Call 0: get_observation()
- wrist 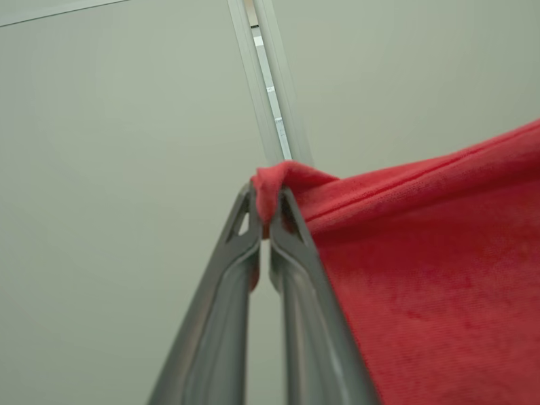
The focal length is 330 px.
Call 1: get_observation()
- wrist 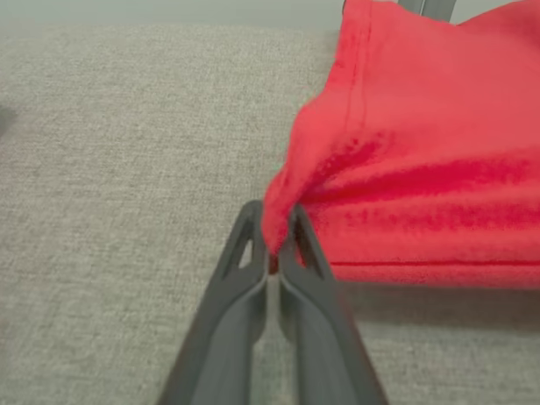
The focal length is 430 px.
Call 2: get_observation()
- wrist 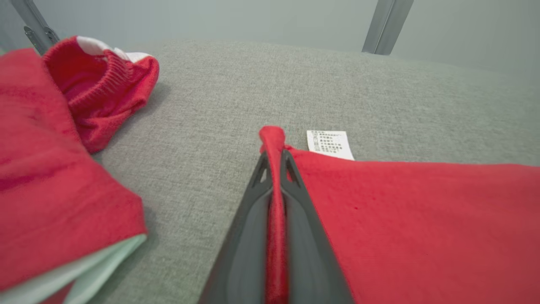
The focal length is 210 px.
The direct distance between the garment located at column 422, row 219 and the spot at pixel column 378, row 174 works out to 28 mm.
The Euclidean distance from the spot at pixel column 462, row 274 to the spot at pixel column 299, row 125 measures 109 mm.
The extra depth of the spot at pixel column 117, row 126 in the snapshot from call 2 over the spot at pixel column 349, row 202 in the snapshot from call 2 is 34 mm.
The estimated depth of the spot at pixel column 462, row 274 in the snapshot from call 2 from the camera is 79 mm.
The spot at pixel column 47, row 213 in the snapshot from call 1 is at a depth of 144 mm.
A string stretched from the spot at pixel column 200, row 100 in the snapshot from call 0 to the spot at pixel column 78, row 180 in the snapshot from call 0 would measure 274 mm.
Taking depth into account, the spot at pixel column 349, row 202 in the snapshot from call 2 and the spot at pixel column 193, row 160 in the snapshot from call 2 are 90 mm apart.
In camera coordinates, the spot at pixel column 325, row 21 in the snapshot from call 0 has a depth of 659 mm.
